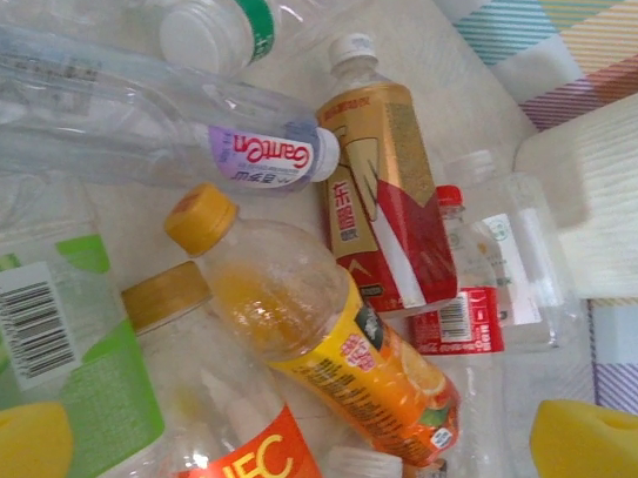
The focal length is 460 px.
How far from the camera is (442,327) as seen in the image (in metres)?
0.324

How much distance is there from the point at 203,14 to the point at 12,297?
0.507 feet

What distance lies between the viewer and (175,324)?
7.16 inches

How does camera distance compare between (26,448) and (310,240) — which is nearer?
(26,448)

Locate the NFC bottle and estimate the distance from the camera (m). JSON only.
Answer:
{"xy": [244, 472], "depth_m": 0.171}

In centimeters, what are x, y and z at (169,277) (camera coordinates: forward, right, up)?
(18.1, -6.0, -1.6)

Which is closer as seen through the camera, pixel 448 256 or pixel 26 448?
pixel 26 448

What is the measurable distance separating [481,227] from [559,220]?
20.5 centimetres

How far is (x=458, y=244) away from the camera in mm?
359

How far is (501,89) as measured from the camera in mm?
599

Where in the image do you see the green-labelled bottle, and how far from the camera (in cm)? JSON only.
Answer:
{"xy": [33, 322], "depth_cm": 12.9}

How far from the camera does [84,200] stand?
152mm

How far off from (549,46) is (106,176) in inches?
21.79

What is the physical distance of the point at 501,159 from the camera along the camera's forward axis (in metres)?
0.553

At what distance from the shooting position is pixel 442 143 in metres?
0.456

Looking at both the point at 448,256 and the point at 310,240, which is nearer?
the point at 310,240

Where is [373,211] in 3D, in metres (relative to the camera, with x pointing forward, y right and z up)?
(0.273, 0.031, 0.016)

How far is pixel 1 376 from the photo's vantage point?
4.81 inches

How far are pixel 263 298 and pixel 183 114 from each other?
0.282 feet
